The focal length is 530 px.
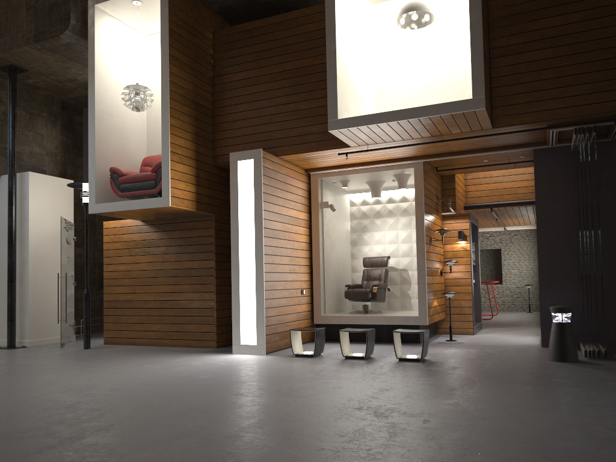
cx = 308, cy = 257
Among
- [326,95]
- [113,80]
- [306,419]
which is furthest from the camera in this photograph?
[113,80]

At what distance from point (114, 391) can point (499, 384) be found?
3871 millimetres

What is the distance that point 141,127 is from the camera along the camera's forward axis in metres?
9.49

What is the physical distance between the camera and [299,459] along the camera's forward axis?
3.19 m

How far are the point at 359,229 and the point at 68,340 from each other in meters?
6.00

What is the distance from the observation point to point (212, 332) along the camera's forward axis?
8835 millimetres

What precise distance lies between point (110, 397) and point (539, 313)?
1364 centimetres

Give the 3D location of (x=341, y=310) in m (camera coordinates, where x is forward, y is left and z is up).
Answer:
(10.34, -0.65, -1.03)

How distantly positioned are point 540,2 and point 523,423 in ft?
18.6

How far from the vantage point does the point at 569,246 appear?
7981 mm

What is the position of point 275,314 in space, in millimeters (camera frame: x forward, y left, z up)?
(8227, 497, -884)

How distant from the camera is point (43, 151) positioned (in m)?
11.0

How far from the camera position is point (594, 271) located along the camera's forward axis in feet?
22.3

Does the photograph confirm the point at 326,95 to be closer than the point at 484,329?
Yes

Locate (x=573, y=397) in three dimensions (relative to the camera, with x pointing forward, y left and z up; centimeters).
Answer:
(467, -233, -122)

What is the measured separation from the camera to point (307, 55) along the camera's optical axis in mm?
8296

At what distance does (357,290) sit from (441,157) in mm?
2831

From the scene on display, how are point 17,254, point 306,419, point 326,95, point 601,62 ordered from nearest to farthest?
point 306,419, point 601,62, point 326,95, point 17,254

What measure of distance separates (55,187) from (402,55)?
6.90 metres

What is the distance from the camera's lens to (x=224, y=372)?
6.42 m

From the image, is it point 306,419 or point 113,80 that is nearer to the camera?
point 306,419

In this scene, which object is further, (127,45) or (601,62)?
(127,45)

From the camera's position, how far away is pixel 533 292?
16.8 m
